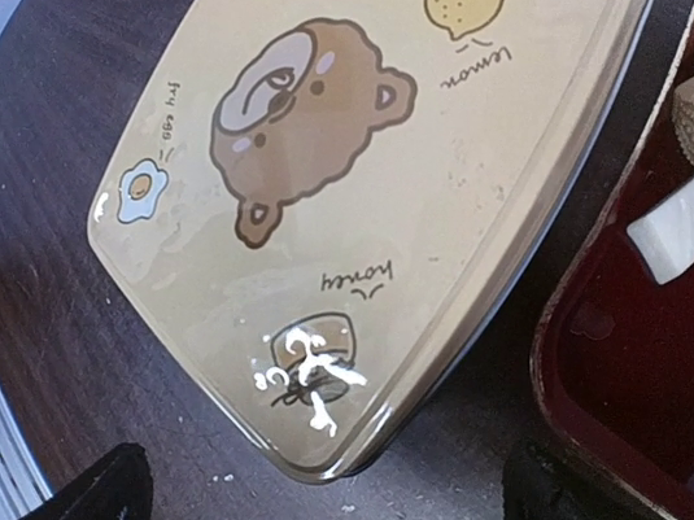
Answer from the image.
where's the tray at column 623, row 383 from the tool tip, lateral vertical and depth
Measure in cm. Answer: right 8.8 centimeters; up 0.6 centimeters; forward 1.5 centimeters
